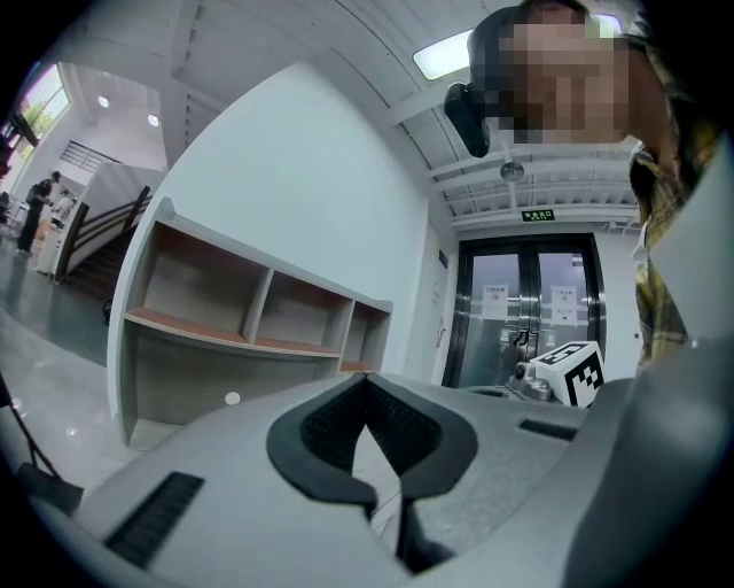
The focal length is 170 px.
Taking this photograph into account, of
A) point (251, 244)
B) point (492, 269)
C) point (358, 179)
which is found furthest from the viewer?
point (492, 269)

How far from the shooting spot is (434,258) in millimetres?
1643

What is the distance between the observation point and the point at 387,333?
2.604 ft

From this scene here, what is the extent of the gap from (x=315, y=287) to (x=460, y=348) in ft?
7.19

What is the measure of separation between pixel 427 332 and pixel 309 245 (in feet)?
4.39

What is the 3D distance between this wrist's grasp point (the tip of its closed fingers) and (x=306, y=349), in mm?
483

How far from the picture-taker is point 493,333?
185.7 cm

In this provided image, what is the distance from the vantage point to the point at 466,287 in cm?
223.0

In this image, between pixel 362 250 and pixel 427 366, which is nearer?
pixel 362 250

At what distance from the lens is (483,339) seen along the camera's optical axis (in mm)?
1922

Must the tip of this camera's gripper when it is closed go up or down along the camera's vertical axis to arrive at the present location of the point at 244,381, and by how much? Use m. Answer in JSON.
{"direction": "down", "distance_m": 0.247}

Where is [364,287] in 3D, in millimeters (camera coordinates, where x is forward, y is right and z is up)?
(869, -6, 14)

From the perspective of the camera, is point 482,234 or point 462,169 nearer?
point 462,169

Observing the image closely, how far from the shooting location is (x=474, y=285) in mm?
2183

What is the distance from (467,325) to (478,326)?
0.15 m

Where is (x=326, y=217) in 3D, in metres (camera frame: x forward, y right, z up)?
(0.688, -0.164, 0.308)

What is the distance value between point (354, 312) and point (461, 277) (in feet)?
6.69

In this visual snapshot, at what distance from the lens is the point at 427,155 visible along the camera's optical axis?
1.44 m

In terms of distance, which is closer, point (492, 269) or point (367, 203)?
point (367, 203)

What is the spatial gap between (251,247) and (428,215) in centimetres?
149.6

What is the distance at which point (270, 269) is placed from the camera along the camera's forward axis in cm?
41.6

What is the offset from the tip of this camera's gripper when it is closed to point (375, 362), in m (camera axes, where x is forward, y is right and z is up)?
(0.671, 0.041, -0.287)

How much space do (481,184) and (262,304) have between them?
7.664ft

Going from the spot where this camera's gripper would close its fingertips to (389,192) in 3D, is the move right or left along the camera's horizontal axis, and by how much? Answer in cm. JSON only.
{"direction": "right", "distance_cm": 14.7}

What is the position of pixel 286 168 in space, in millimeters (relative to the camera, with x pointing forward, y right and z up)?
(538, -298, 461)

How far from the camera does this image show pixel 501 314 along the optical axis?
6.075 feet

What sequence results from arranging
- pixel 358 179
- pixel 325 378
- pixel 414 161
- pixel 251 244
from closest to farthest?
pixel 251 244, pixel 325 378, pixel 358 179, pixel 414 161
